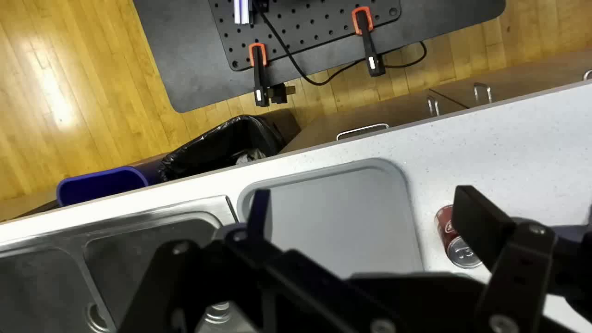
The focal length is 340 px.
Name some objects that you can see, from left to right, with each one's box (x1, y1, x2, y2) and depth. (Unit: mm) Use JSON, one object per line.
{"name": "stainless steel sink", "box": [0, 196, 236, 333], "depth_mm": 802}
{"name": "blue recycling bin", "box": [56, 165, 160, 207], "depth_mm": 1180}
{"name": "black trash bin", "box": [158, 114, 300, 181], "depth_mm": 1058}
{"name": "black perforated metal plate", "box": [209, 0, 401, 71], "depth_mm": 564}
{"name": "gray plastic tray", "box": [237, 159, 423, 278], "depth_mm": 600}
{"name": "black orange clamp", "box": [249, 43, 296, 107], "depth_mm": 669}
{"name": "black orange clamp", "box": [352, 6, 386, 77], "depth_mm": 533}
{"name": "red soda can", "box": [435, 205, 481, 269], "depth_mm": 477}

